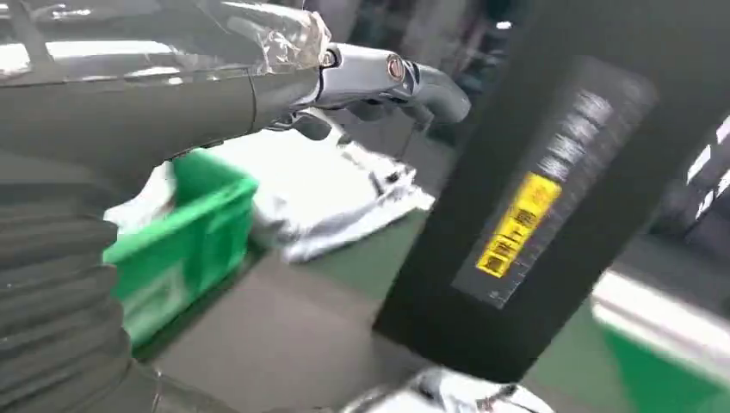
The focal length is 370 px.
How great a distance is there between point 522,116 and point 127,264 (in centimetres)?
32.4

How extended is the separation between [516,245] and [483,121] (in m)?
0.111

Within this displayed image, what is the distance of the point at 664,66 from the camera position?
0.243 metres

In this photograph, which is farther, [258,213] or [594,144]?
[258,213]

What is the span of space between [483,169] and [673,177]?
13.4cm

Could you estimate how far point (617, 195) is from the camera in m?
0.280

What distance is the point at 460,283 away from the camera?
34.5 centimetres

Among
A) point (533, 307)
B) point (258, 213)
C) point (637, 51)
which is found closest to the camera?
point (637, 51)

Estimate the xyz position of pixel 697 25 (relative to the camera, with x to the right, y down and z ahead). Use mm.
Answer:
(206, -115, 230)

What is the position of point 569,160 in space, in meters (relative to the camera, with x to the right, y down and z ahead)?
(0.152, -0.036, 0.280)

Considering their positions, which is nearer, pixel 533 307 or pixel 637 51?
pixel 637 51

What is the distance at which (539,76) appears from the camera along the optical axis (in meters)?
0.264

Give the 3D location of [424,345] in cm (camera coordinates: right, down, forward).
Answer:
(5.6, 14.2, 38.1)

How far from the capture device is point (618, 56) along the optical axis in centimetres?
24.7

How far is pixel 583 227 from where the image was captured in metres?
0.296

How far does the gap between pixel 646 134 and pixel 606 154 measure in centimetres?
2.8

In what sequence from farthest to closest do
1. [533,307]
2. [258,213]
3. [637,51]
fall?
[258,213] → [533,307] → [637,51]

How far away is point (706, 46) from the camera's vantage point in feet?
0.765

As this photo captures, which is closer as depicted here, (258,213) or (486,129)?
(486,129)

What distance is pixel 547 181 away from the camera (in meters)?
0.290

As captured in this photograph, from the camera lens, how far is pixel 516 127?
281 millimetres

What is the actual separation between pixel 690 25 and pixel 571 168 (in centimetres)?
11.0

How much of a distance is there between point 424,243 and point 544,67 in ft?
0.562
